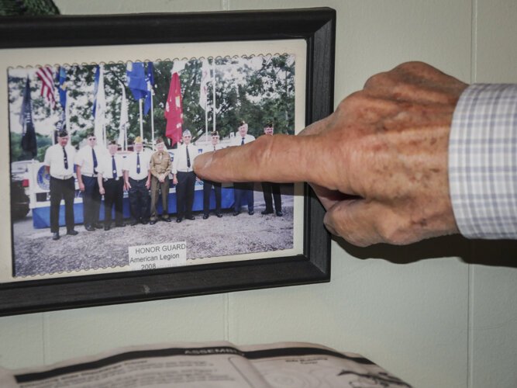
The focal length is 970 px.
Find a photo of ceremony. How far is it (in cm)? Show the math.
Location: (145, 163)
Endpoints: (12, 184), (294, 133)
Size in pixels = sqrt((294 - 12)**2 + (184 - 133)**2) = 287 px
Actual size ~ 17.0 cm
Distance = focal length * actual size / size in pixels = 970 * 17.0 / 287 = 57.5 cm
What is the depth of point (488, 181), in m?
0.521
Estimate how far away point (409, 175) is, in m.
0.526
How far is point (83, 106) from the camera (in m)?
0.562
